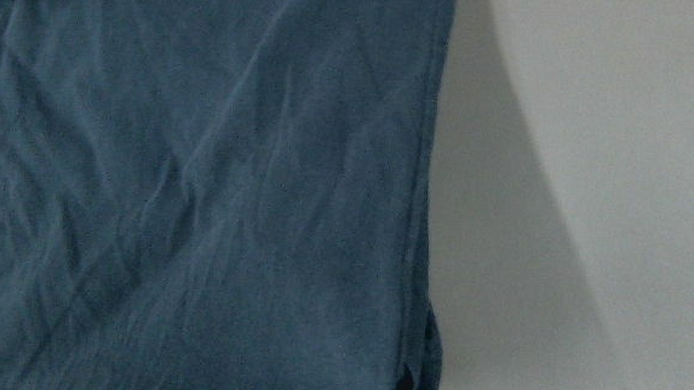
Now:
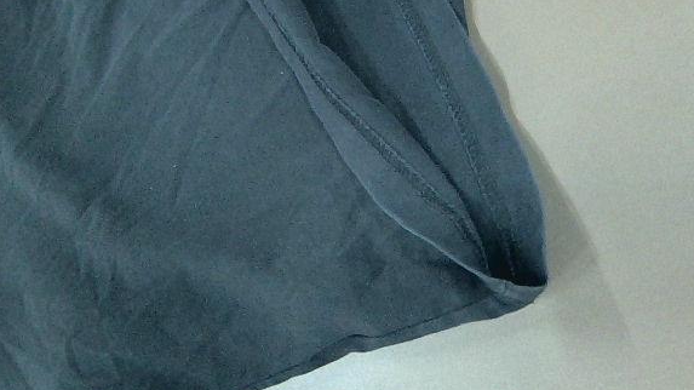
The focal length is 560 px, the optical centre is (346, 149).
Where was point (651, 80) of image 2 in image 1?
out of view
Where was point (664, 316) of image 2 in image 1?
out of view
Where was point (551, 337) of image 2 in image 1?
out of view
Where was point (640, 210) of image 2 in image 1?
out of view
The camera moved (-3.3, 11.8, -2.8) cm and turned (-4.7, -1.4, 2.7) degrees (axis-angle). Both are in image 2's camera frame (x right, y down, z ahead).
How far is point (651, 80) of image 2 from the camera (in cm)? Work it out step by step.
Same point in image 1: out of view, so can't triangulate
Estimated depth ≈ 22.9 cm
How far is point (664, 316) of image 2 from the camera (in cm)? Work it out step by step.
Same point in image 1: out of view, so can't triangulate
Estimated depth ≈ 21.6 cm
